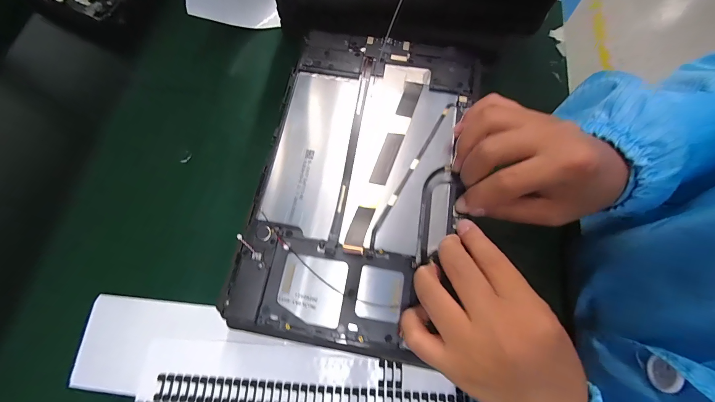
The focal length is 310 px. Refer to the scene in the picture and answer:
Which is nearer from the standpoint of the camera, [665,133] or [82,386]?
[665,133]

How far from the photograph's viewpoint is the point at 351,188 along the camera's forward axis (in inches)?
8.88

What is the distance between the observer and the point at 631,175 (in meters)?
0.190

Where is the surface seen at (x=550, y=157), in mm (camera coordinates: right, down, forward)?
(109, -25, 173)

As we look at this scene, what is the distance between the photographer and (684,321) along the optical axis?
6.43 inches

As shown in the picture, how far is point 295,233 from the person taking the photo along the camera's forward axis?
0.213m

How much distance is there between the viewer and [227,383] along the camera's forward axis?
0.836 ft

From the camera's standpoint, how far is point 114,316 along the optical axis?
272 millimetres

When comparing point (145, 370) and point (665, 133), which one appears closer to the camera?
point (665, 133)

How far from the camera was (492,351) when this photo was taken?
153 mm

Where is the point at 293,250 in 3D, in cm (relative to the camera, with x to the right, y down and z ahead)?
(-4.3, 3.4, 21.0)

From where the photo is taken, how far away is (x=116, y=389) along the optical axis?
0.254 meters

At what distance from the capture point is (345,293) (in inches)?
7.91

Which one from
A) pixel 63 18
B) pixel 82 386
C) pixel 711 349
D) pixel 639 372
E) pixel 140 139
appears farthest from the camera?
pixel 63 18

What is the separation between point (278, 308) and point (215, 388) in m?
0.121

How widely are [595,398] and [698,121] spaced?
0.591 ft

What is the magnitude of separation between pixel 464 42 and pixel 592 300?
25.6cm

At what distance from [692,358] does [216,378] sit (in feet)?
1.026

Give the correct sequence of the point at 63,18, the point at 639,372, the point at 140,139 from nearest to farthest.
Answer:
1. the point at 639,372
2. the point at 140,139
3. the point at 63,18

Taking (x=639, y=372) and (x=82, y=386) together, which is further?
(x=82, y=386)

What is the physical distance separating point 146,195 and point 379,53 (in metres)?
0.272

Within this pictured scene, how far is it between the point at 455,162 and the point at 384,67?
0.339ft

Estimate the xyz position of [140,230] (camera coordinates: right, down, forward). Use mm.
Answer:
(-217, 30, 306)
